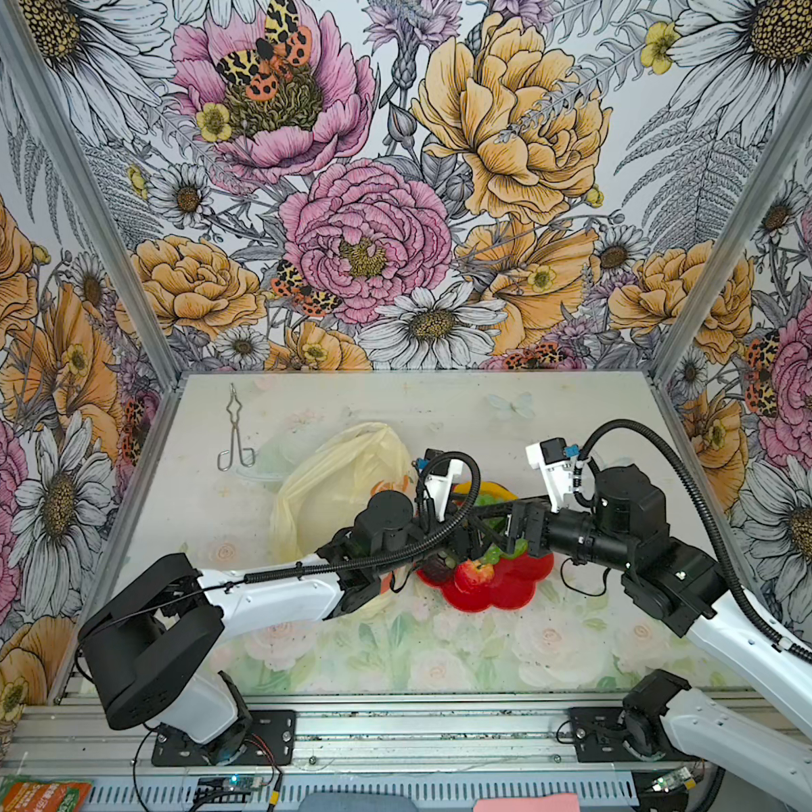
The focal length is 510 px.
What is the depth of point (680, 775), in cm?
72.5
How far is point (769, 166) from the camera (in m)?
0.883
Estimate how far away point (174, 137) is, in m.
0.867
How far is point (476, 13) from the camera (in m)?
0.750
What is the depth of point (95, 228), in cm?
94.4
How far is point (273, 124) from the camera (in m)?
0.857
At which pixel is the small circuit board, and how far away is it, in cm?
(216, 789), 73.6 cm
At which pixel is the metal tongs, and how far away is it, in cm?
(233, 407), 117.9 cm
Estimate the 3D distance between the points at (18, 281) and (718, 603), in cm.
100.1
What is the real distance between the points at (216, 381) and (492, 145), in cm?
79.9
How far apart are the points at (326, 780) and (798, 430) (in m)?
0.926
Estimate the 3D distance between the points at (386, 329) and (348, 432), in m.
0.282
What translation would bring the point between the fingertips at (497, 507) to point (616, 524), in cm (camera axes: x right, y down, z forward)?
9.3, -1.3, -19.0
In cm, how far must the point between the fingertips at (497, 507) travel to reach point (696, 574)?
27.8
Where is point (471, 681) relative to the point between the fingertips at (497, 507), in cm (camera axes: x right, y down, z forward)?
-3.0, 28.3, 5.4
